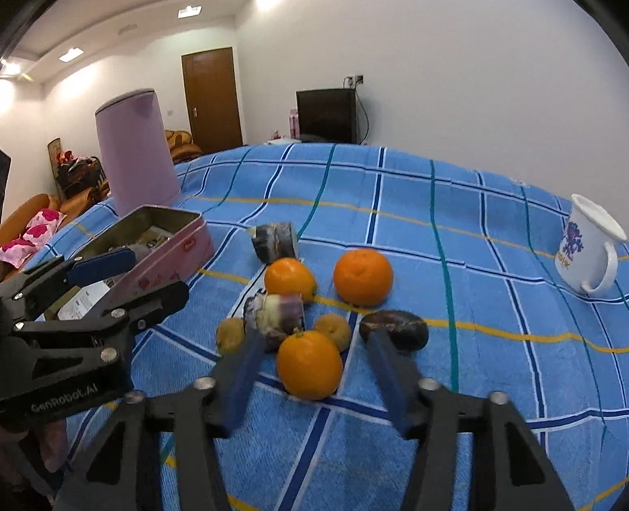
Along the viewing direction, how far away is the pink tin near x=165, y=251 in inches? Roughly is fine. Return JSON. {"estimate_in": 8}
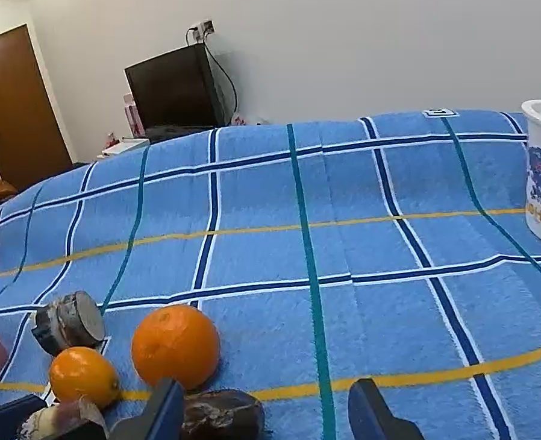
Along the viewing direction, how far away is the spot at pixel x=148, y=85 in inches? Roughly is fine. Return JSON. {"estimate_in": 79}
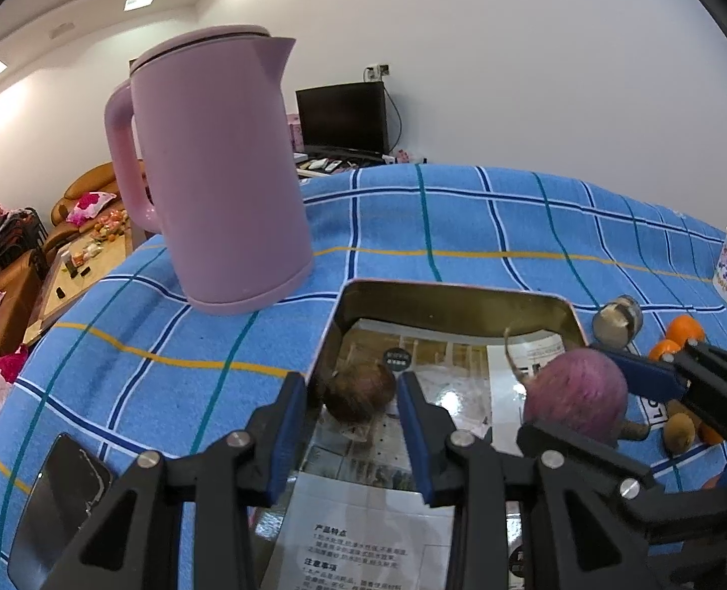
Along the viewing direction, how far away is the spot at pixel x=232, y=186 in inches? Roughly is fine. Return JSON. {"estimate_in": 8}
